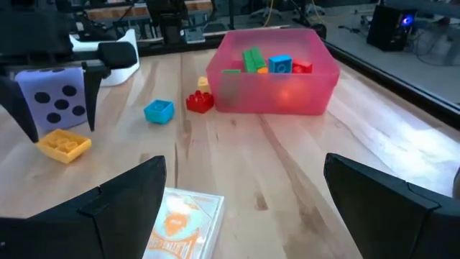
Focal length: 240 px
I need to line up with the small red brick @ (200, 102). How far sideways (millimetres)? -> Estimate: 55 millimeters left.
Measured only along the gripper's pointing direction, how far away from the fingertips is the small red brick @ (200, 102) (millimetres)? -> 256 millimeters along the approach axis.
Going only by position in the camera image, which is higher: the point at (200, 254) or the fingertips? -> In the camera image, the fingertips appear higher than the point at (200, 254).
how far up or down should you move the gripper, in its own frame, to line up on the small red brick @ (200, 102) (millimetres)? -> It's 35 millimeters down in the gripper's frame.
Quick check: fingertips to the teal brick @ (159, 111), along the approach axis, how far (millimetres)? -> 231 millimeters along the approach axis.
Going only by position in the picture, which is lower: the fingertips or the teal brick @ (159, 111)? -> The fingertips are lower in the picture.
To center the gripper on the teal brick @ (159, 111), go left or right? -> The answer is left.
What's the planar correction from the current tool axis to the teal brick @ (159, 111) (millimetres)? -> You'd move 112 millimeters left and 42 millimeters down.
